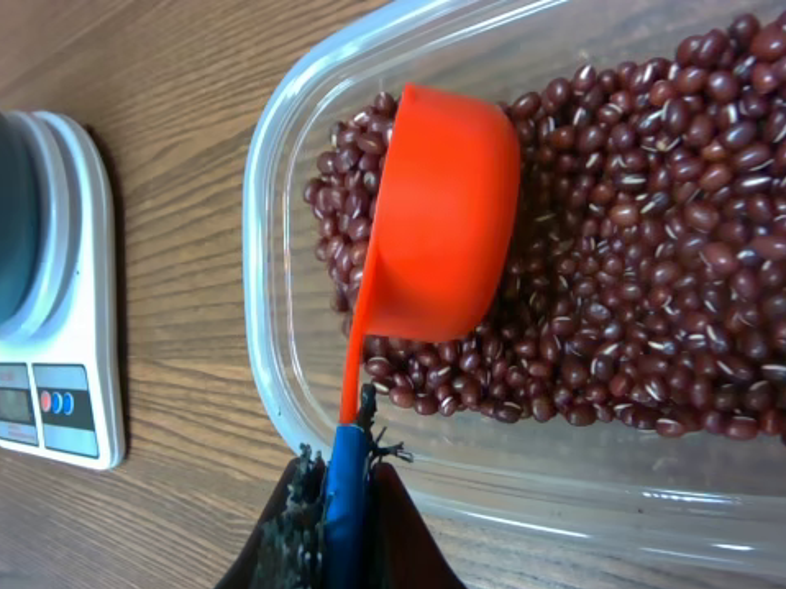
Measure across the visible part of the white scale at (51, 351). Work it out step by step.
Physical span ~ 21.0 cm
Edges: (39, 112), (55, 458)
Span in pixels = sqrt((55 - 39)**2 + (458 - 112)**2) = 346 px
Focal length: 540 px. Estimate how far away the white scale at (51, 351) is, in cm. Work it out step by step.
Distance = focal length * physical span / span in pixels = 540 * 21.0 / 346 = 32.8 cm
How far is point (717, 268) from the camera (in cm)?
12.2
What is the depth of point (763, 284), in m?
0.12
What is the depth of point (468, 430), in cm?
18.9
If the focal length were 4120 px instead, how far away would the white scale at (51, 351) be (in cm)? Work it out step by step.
Distance = focal length * physical span / span in pixels = 4120 * 21.0 / 346 = 250.1 cm
